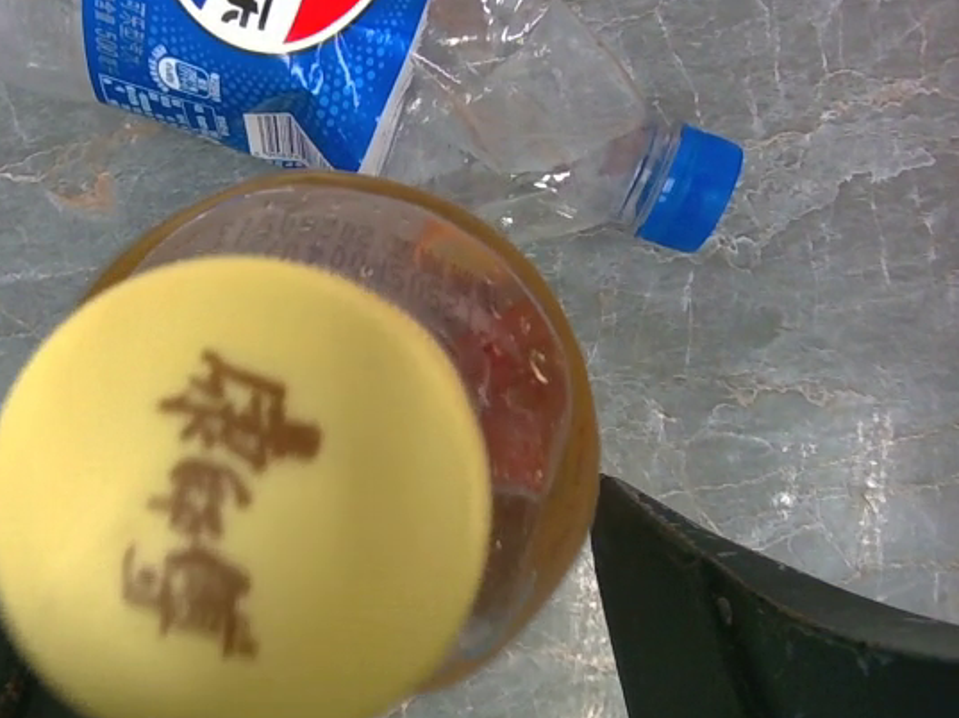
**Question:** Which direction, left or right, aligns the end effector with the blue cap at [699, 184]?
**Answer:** right

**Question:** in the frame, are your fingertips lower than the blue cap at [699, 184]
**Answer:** yes

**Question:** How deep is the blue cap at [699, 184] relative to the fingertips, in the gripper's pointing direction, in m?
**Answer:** 0.072m

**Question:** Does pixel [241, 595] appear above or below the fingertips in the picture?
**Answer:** below

